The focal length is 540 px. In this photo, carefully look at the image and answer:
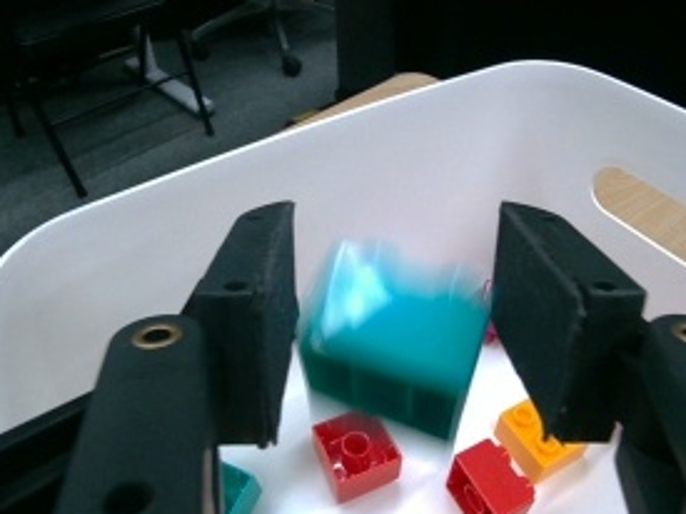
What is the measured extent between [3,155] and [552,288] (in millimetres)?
2013

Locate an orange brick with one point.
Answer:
(535,432)

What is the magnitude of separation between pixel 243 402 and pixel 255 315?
15 millimetres

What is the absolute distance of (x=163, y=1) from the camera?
1470 mm

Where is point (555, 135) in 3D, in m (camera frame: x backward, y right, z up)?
(-0.265, 0.105, 0.060)

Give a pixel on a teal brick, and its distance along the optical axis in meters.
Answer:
(397, 343), 0.089 meters

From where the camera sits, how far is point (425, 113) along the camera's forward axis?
23.7 cm

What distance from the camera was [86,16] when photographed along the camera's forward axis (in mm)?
1409

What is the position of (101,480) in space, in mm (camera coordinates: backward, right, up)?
(-51, -23, -21)

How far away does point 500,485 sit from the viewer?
0.221 m

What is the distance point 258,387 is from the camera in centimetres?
8.0

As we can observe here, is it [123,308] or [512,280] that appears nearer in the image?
[512,280]

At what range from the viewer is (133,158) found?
66.37 inches

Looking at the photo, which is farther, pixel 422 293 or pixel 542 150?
pixel 542 150

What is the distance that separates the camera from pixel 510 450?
256 mm

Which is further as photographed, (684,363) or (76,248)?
(76,248)

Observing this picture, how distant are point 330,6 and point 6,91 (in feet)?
4.171

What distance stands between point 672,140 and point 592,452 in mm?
151

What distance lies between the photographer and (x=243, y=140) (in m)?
1.739
